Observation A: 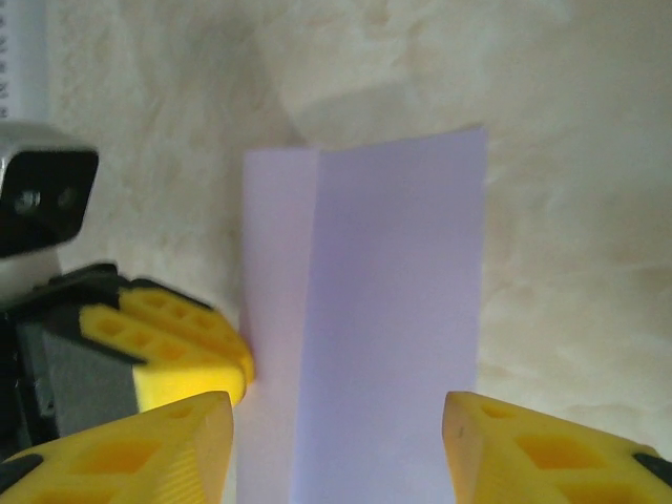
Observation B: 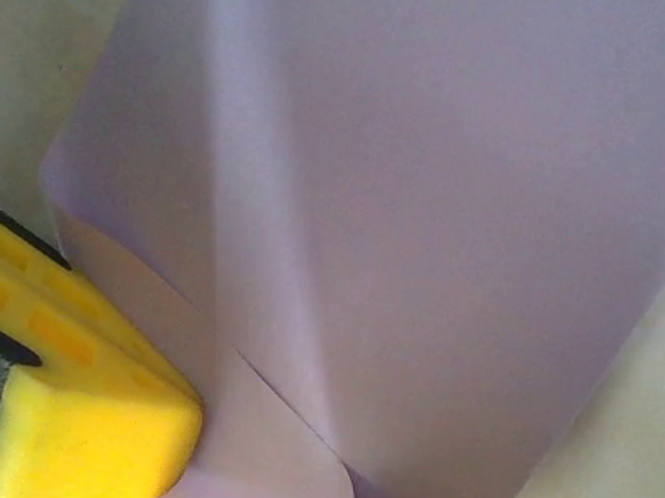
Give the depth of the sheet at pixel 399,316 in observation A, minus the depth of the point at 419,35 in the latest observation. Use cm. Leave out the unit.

7.4

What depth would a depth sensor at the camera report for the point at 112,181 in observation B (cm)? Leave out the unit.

11.7

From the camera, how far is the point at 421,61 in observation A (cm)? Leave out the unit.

15.6

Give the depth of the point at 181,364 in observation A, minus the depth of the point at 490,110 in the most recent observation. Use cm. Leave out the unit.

5.6

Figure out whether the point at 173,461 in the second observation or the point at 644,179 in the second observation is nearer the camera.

point at 644,179 in the second observation

